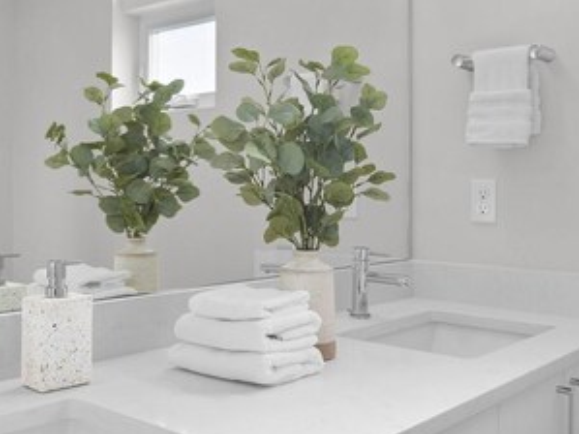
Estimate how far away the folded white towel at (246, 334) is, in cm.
120.2
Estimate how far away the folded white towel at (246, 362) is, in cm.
119.1
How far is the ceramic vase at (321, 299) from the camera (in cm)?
140.4
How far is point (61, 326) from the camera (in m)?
1.109
